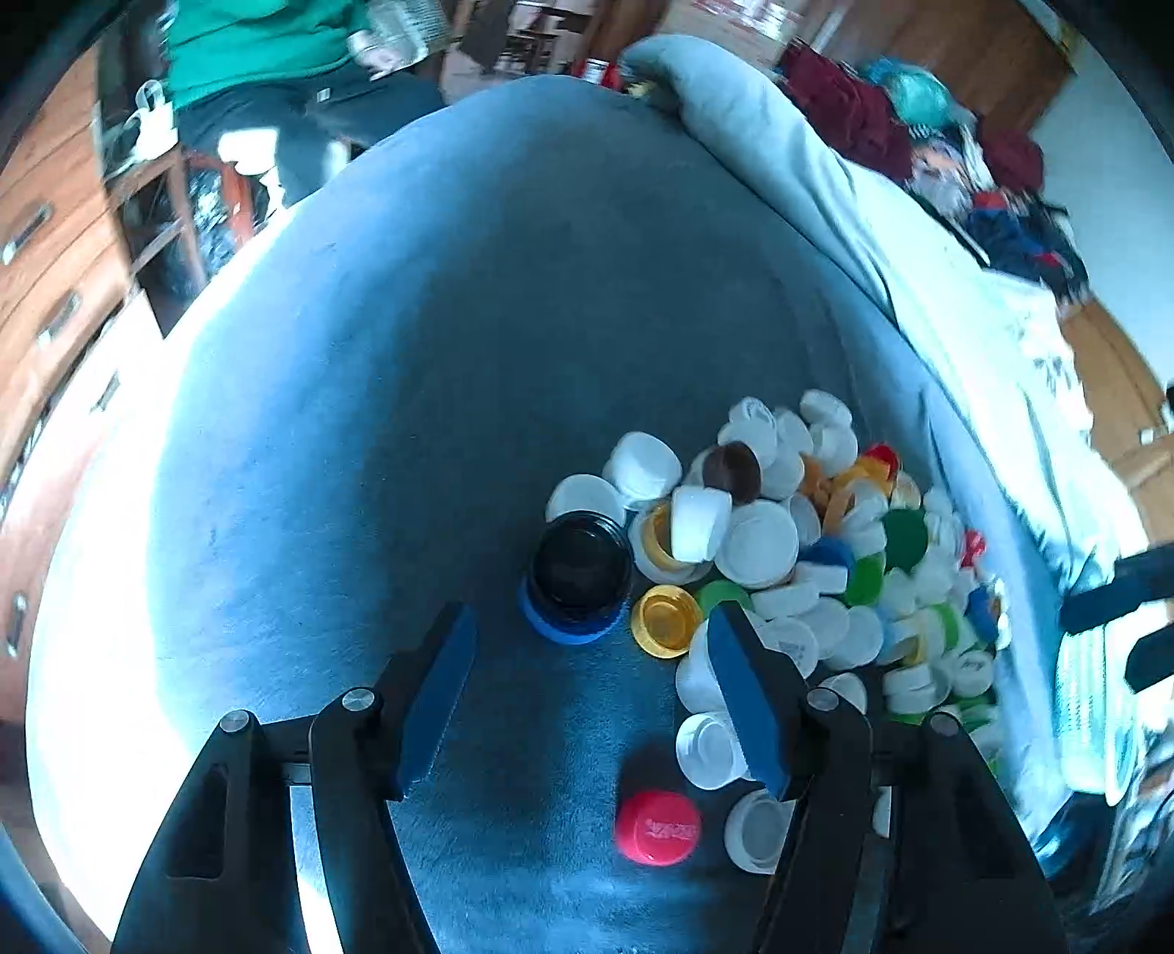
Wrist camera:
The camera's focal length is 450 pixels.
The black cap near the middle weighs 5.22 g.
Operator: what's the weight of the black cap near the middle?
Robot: 5.22 g
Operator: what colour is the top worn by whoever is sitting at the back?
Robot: It's green.
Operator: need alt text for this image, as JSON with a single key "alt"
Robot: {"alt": "Two-fingered gripper over a blue surface with a pile of mixed bottle caps on the right"}
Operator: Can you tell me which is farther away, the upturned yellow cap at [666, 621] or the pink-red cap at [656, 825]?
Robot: The upturned yellow cap.
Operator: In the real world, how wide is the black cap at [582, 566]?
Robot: 38 mm.
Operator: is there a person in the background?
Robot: Yes, someone is partly visible at the top left.
